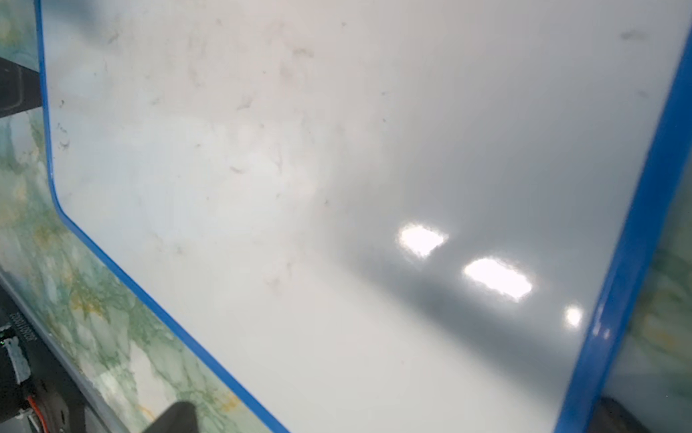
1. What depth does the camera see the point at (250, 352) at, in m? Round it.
Roughly 0.17m.
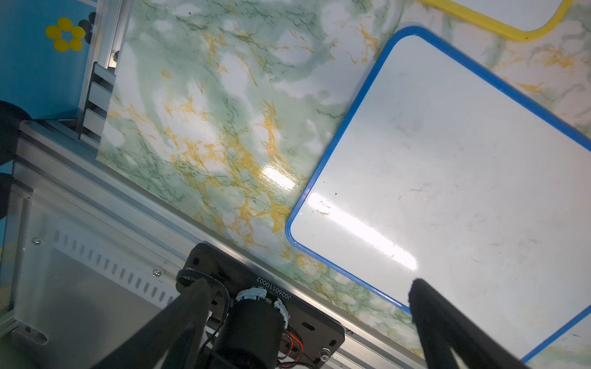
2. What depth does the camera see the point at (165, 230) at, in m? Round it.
Roughly 0.24m.
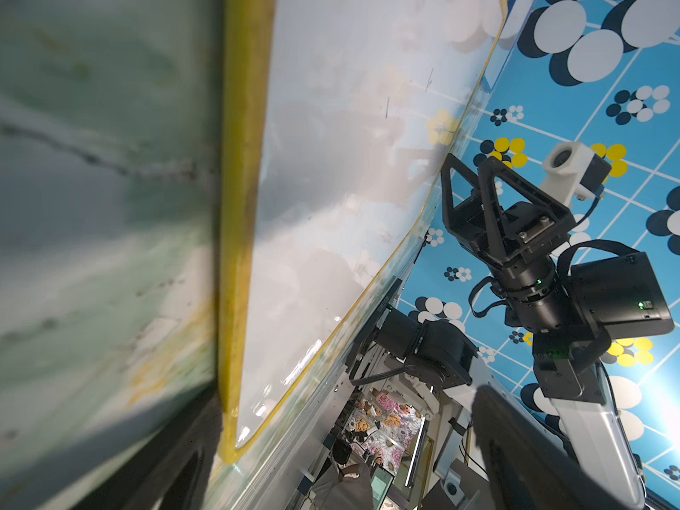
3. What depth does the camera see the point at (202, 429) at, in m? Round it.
Roughly 0.09m.
